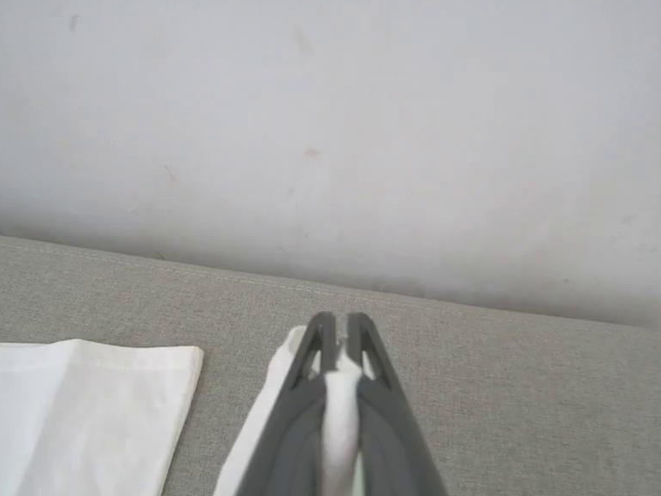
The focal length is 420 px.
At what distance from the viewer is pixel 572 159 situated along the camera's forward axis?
31.0cm

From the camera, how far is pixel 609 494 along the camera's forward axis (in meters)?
0.25

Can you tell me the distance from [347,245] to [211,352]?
189mm

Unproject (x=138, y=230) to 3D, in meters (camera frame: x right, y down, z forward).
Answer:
(-0.207, -0.019, 0.461)

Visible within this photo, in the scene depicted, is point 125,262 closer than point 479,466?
No

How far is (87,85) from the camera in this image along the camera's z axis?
315mm

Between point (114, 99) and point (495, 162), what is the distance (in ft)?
0.96

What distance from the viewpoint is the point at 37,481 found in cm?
23.0

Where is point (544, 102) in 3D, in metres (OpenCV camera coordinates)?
(0.141, -0.096, 0.276)

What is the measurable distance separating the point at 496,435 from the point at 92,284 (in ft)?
1.02

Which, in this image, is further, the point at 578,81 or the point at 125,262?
the point at 125,262

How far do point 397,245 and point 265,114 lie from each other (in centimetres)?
18.5

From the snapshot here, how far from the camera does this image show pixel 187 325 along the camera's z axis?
0.31 meters

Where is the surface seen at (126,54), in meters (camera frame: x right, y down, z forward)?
(-0.138, -0.131, 0.290)

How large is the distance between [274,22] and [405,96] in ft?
0.31

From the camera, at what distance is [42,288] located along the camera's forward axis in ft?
1.05

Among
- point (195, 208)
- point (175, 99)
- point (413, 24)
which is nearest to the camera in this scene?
point (413, 24)

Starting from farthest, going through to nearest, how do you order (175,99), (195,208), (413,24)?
1. (195,208)
2. (175,99)
3. (413,24)

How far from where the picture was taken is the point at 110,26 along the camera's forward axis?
274 millimetres

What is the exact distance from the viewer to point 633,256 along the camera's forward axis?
38.6 centimetres

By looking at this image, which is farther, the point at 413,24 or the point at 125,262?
the point at 125,262

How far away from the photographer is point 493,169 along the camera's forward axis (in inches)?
12.98

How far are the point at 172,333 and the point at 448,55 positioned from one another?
0.26 meters
